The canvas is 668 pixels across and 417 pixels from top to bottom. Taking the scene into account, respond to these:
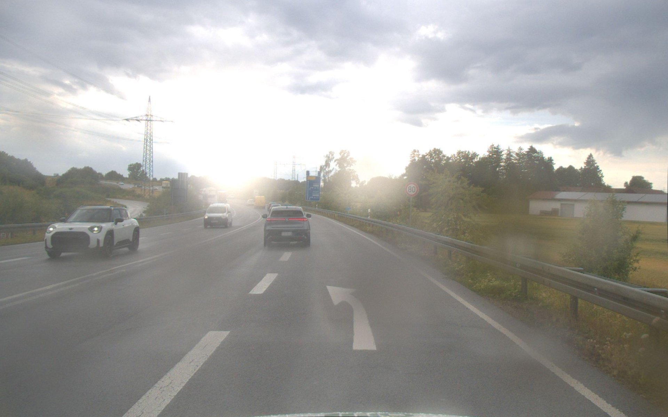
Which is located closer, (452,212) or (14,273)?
(14,273)

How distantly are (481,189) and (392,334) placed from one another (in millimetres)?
39556

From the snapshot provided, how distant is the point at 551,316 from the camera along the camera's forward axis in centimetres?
741

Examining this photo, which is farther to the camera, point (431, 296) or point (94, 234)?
point (94, 234)

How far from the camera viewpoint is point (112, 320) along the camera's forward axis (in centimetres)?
744

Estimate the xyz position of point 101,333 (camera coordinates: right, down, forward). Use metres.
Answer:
(-2.85, 1.47, 6.72)

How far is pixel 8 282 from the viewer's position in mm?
11368

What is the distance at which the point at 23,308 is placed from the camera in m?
8.32

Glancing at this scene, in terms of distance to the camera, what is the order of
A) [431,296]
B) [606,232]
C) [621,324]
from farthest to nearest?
1. [606,232]
2. [431,296]
3. [621,324]

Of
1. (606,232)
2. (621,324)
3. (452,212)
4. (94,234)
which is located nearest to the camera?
(621,324)

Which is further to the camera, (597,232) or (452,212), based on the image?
(452,212)

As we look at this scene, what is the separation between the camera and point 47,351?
578 cm

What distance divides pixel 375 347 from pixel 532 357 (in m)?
1.63

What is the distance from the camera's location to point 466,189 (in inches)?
1789

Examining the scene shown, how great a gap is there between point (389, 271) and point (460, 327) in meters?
6.15

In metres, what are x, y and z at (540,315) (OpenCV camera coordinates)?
(2.87, 1.50, 8.01)

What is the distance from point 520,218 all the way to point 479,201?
461 inches

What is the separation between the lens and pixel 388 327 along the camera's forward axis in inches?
280

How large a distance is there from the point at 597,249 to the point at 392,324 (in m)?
18.7

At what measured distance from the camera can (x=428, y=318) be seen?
25.3ft

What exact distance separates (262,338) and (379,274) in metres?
6.52

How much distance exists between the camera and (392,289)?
10485 millimetres

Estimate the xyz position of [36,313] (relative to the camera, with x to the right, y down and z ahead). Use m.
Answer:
(-4.28, 1.46, 7.93)
